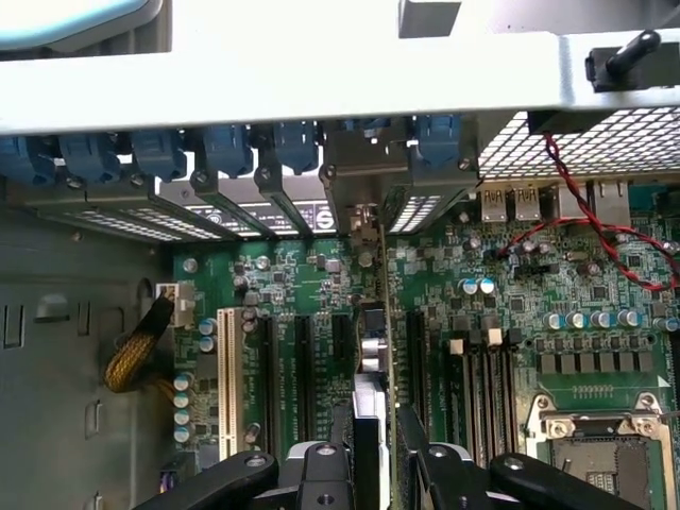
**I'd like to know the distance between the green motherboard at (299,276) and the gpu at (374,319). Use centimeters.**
Approximately 7.7 centimeters

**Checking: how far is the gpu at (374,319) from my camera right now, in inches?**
Approximately 6.8 inches

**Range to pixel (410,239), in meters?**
Approximately 0.237 meters

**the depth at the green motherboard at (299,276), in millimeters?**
Approximately 237 millimeters

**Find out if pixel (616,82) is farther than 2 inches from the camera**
Yes

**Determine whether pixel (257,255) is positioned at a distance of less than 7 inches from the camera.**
No

